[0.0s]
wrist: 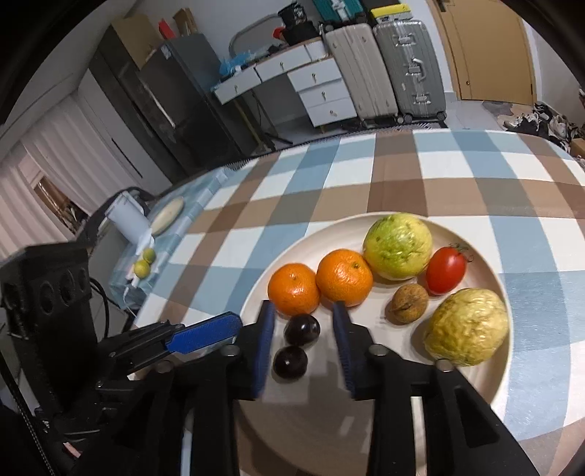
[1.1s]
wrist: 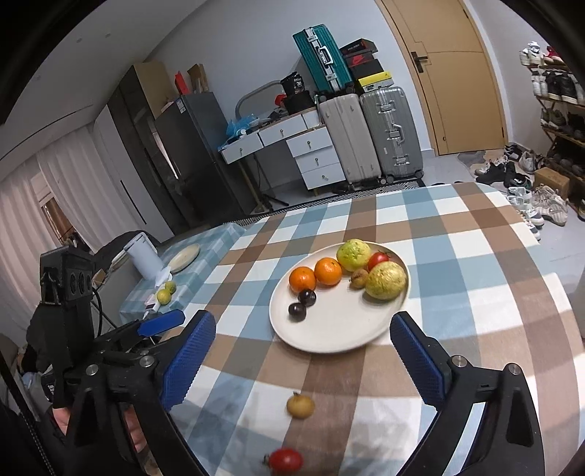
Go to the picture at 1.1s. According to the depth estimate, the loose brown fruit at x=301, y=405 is 0.19m from the camera.
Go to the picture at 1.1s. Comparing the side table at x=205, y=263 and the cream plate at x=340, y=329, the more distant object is the side table.
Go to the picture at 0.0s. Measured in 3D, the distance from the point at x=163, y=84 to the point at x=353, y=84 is 1.73m.
